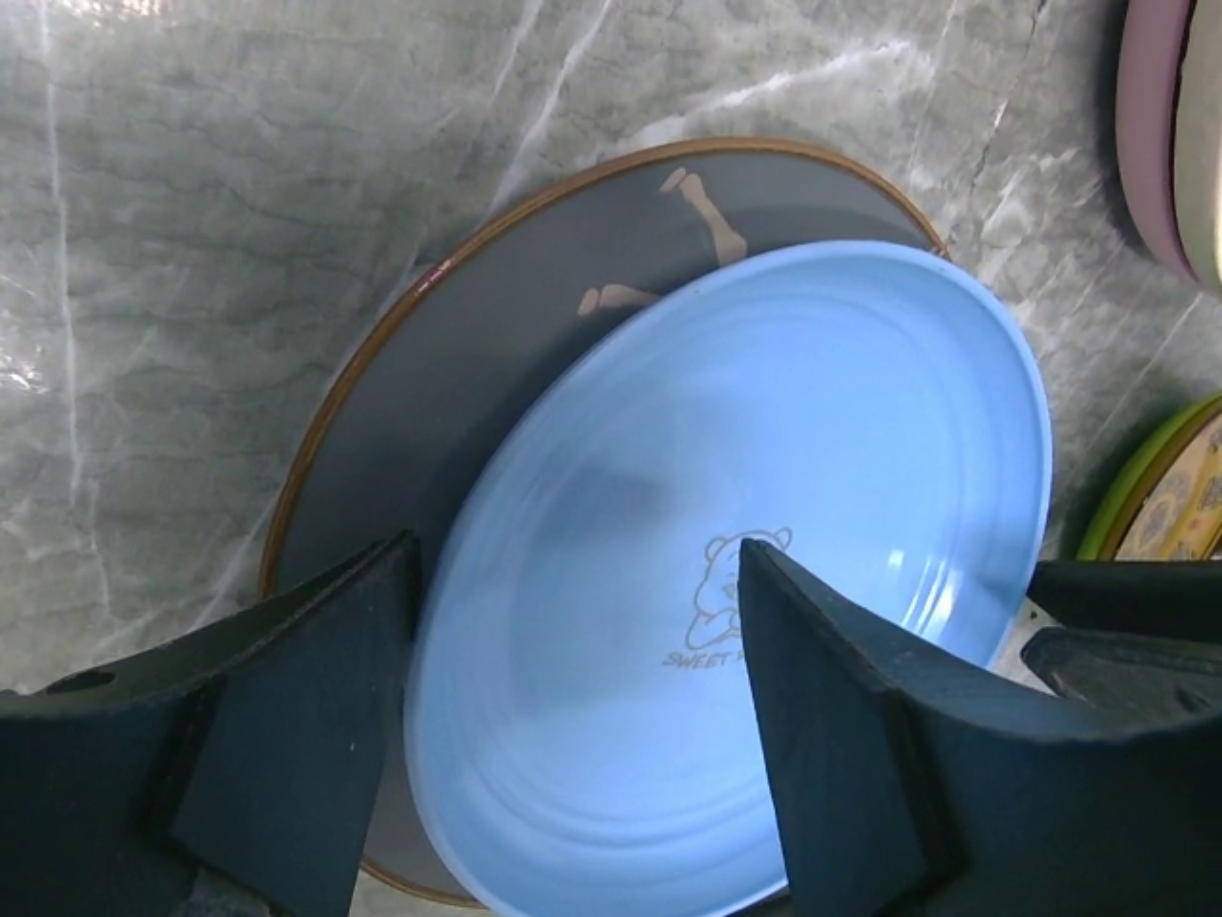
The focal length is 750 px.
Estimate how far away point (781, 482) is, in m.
0.209
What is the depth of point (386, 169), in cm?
14.3
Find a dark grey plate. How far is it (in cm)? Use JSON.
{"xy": [409, 425], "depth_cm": 14.1}
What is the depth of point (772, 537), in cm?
21.6
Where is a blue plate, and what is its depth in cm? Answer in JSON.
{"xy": [833, 402], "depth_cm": 20.1}
